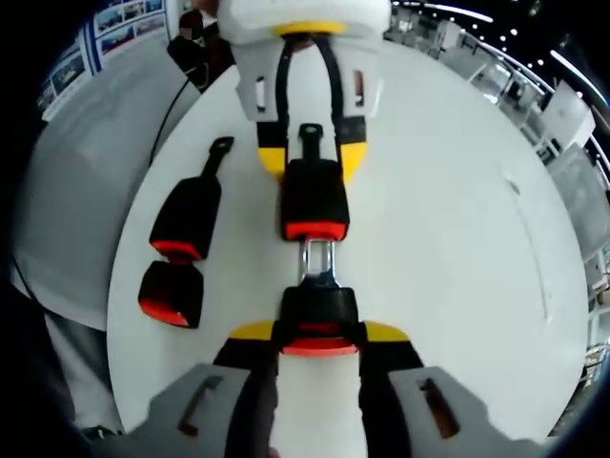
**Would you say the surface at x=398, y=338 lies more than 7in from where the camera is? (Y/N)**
N

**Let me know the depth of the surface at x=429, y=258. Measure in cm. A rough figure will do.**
about 16cm

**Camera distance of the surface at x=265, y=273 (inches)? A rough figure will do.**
about 6in

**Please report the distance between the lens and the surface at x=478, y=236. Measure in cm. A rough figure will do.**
about 17cm

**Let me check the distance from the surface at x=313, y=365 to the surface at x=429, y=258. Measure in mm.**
about 134mm

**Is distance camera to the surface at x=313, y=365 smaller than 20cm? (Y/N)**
Y

